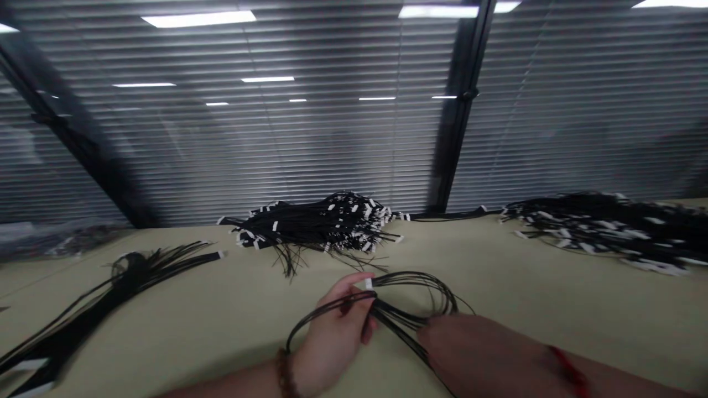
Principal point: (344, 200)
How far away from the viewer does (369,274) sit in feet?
0.805

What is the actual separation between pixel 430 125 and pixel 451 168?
244 millimetres

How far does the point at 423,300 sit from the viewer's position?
285 mm

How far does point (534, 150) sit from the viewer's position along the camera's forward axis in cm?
56.7

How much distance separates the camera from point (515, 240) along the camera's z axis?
1.441ft

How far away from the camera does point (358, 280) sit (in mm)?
239

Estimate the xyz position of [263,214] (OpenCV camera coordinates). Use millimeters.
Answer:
(-239, 56, 519)

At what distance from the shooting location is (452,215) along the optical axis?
605 millimetres

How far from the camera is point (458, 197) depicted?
2.058ft

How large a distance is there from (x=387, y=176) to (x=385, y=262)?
14.67 inches

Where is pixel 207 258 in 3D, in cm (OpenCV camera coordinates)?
(-32.4, 18.2, 41.6)

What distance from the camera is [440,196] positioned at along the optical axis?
0.615 metres

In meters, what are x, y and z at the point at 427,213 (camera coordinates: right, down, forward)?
(0.298, 0.063, 0.633)

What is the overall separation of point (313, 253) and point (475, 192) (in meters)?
0.617

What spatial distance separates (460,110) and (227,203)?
31.56 inches

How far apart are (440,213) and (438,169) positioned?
0.206 meters

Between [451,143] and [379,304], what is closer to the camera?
[379,304]

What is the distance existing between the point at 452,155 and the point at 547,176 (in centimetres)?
38.3

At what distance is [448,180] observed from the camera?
0.575 metres
